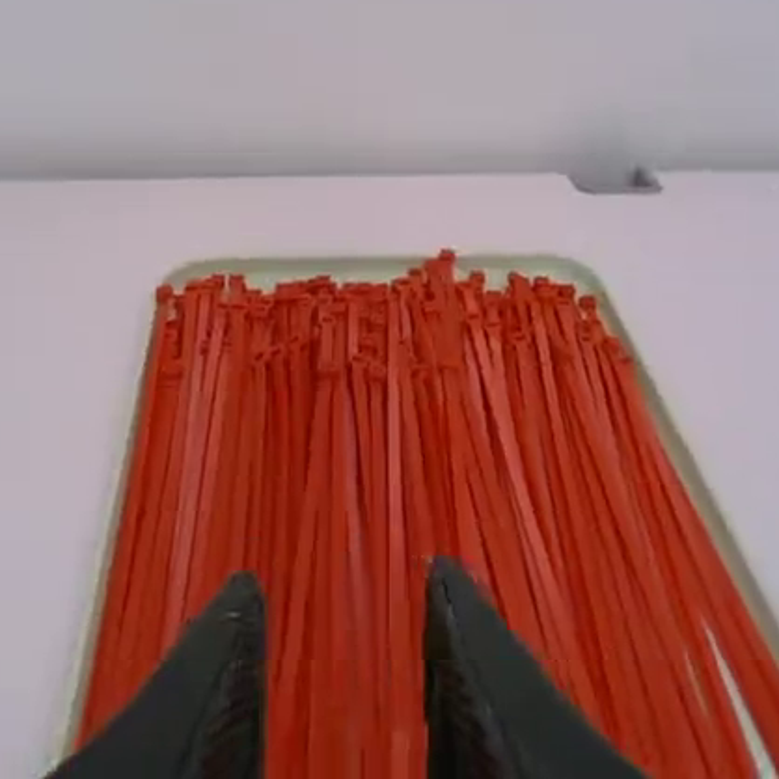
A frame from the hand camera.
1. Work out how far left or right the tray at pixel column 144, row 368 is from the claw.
Left 103 millimeters.
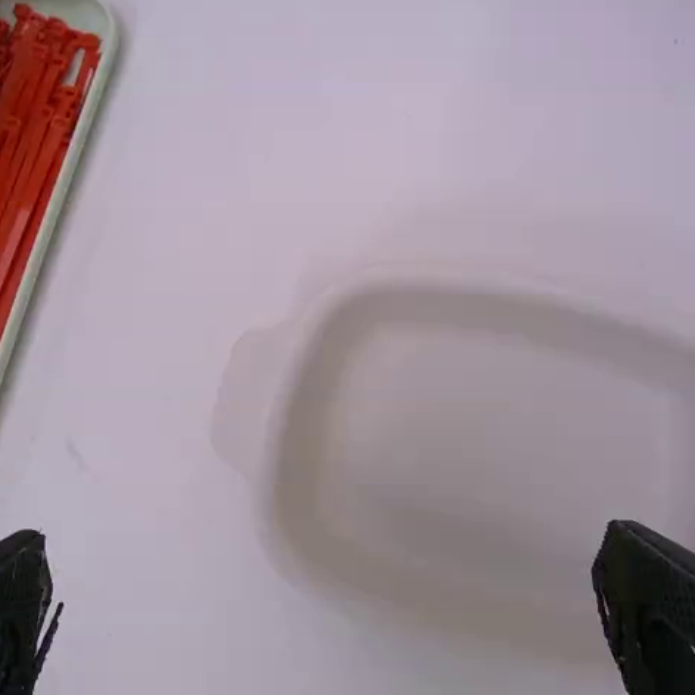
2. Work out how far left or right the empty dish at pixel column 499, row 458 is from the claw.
Right 77 millimeters.
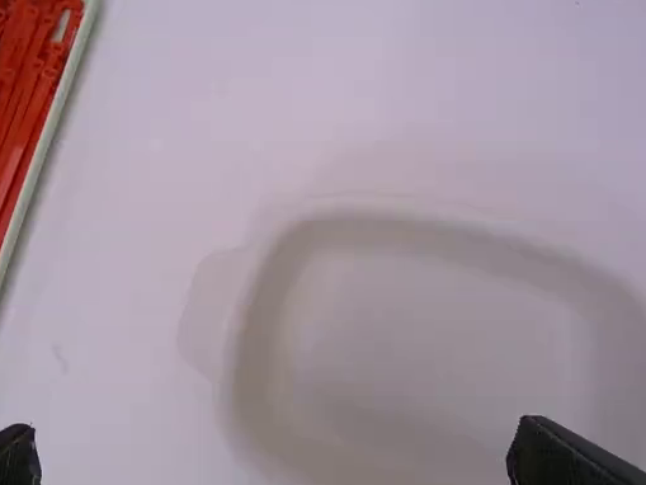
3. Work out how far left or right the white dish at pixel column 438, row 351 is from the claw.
Right 83 millimeters.
